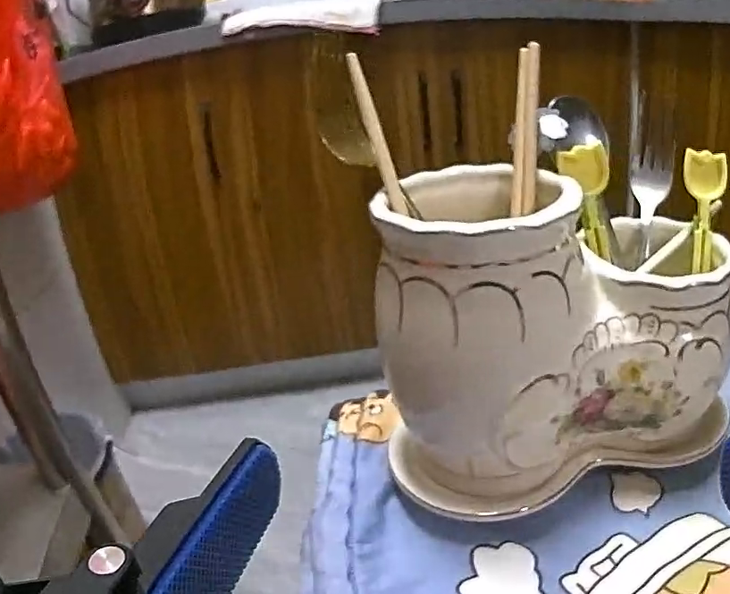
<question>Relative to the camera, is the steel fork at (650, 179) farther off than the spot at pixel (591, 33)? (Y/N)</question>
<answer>N</answer>
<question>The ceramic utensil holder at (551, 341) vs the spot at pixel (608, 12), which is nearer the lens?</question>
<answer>The ceramic utensil holder at (551, 341)</answer>
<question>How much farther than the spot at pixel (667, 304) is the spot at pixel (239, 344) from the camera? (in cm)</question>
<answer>Approx. 97.4 cm</answer>
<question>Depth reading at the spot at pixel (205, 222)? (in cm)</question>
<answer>Approx. 104.6 cm</answer>
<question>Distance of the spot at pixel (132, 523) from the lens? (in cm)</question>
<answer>Approx. 70.5 cm</answer>
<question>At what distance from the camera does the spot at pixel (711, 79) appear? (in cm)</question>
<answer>Approx. 71.1 cm</answer>
